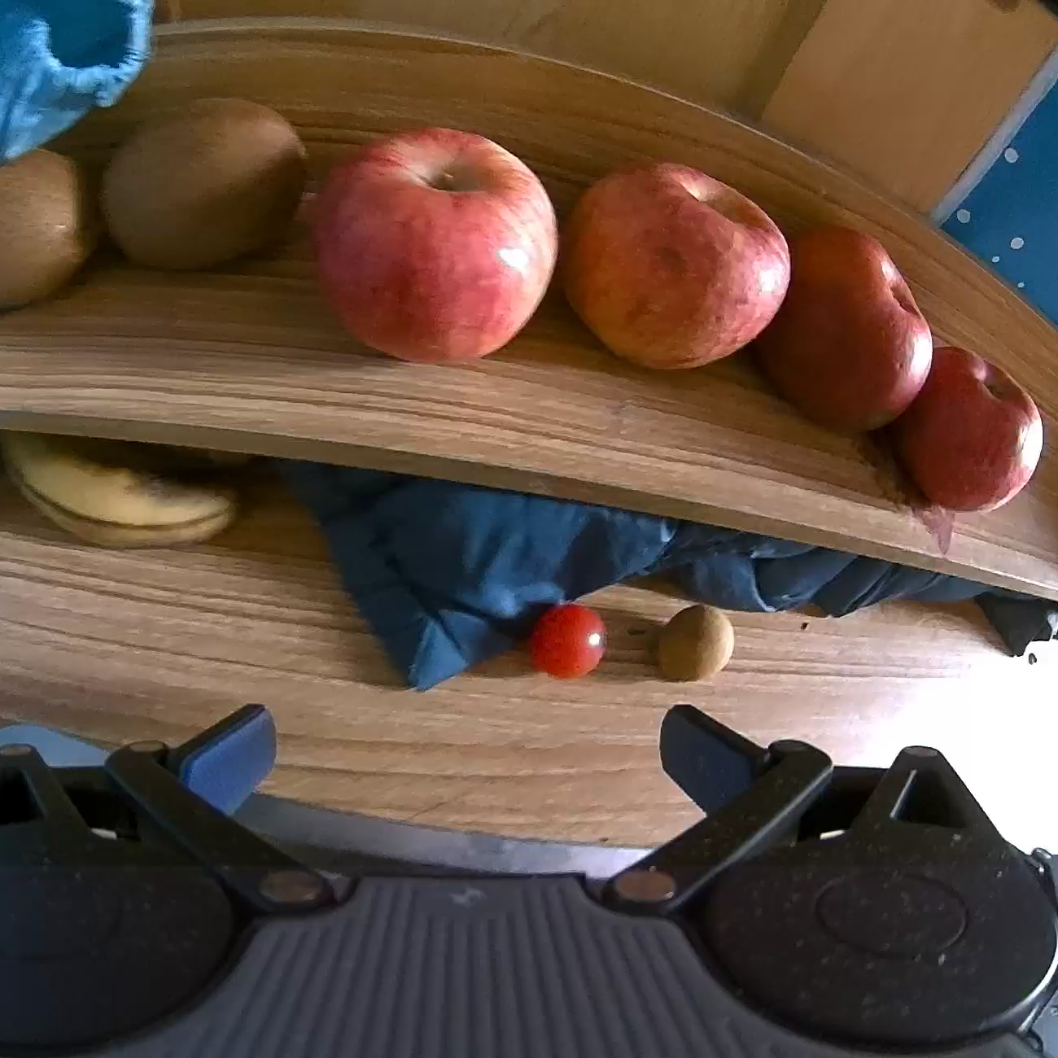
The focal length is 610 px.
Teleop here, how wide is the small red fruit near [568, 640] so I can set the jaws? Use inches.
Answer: 0.9 in
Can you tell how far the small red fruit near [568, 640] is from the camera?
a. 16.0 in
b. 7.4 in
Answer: b
